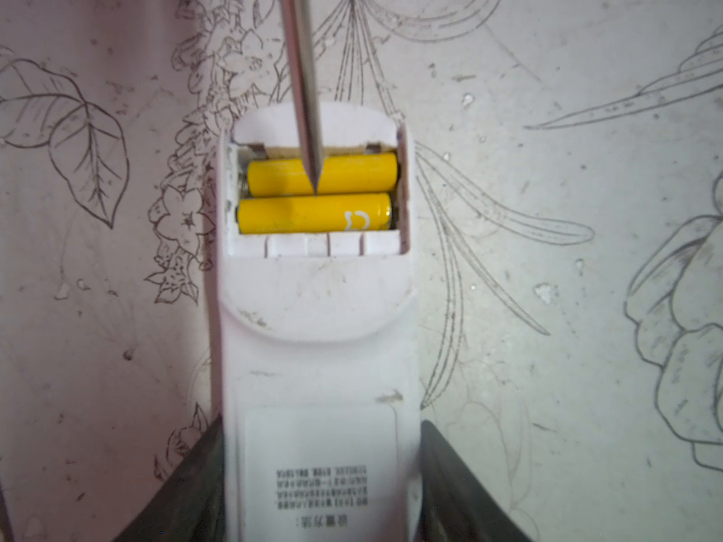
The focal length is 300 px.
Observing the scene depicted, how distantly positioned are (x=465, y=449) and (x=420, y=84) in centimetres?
11.3

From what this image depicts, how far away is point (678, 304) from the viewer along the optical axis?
112 millimetres

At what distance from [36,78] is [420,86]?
132 mm

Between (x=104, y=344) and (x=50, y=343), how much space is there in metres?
0.018

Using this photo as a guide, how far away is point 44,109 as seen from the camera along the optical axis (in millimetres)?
90

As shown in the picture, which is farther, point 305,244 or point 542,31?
point 542,31

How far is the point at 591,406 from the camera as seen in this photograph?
10.8cm

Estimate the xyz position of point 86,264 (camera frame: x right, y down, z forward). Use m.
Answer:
(-0.092, -0.002, 0.090)

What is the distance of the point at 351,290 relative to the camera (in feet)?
0.266

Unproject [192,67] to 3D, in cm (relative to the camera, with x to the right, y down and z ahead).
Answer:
(-5.8, -6.5, 9.6)

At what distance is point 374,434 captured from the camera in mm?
81

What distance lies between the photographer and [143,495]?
91 mm

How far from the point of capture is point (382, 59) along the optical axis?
10.3 centimetres

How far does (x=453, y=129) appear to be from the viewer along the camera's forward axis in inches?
4.15

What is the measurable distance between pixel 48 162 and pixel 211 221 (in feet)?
0.195

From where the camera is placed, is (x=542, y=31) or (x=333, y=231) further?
(x=542, y=31)

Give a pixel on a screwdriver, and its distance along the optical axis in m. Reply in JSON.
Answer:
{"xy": [304, 94], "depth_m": 0.058}
